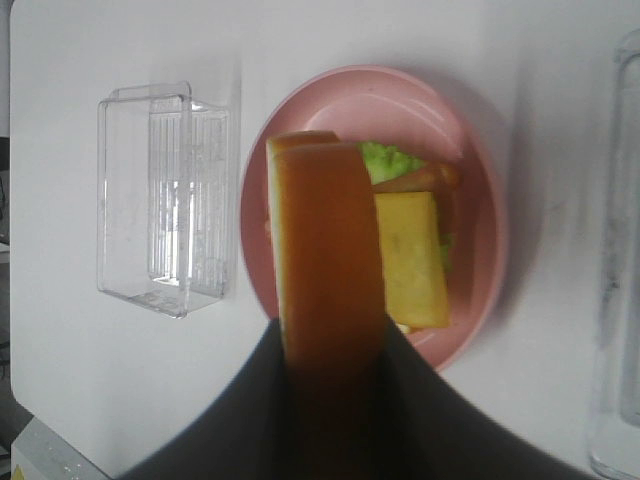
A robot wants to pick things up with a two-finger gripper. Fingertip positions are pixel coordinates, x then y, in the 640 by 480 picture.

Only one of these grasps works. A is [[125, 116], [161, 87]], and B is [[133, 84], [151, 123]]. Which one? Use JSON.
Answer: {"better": "B", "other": "too_narrow"}

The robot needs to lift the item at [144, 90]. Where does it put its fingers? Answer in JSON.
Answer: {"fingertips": [[138, 79], [152, 123]]}

